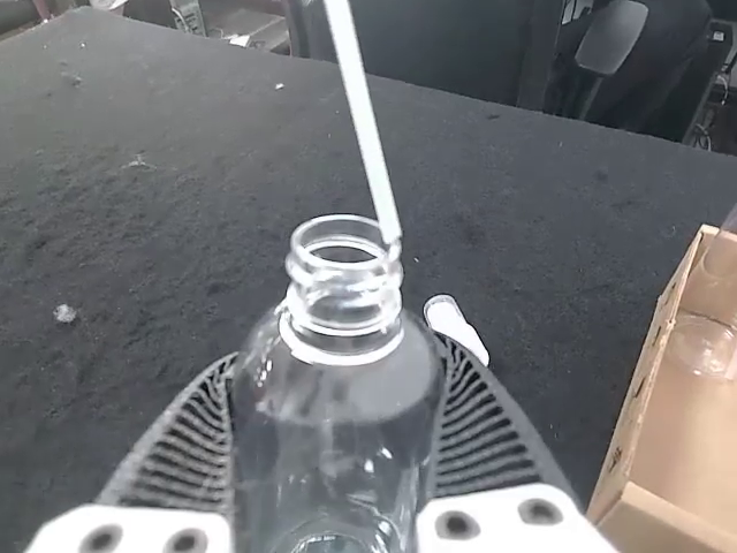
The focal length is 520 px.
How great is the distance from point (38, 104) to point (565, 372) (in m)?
0.544

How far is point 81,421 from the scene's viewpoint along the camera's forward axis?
27.2cm

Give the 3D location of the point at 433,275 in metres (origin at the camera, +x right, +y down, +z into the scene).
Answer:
(0.045, 0.003, 0.325)

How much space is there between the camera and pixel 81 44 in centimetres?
62.7

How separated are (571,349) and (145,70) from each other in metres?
0.515

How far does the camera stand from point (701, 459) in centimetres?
23.9

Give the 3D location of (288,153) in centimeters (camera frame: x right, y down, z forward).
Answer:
(-6.2, -9.9, 44.1)

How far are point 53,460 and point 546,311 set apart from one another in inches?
10.62

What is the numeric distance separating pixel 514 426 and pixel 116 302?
0.969ft

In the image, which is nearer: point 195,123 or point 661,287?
point 661,287

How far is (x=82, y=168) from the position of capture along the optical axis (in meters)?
0.439

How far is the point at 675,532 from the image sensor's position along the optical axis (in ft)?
0.534

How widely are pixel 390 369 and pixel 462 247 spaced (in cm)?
25.0

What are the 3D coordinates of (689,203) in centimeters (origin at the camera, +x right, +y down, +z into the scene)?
(22.8, -4.7, 36.6)

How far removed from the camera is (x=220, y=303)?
0.320 meters

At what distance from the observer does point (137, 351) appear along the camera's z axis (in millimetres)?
301

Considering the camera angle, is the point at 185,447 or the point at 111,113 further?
the point at 111,113

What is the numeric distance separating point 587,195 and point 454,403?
31.7 cm

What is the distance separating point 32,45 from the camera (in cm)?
63.6

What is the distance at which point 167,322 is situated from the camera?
314 mm

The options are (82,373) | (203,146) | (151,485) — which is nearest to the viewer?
(151,485)

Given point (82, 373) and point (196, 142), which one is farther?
point (196, 142)

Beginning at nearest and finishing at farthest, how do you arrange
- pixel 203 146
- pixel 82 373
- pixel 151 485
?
pixel 151 485, pixel 82 373, pixel 203 146
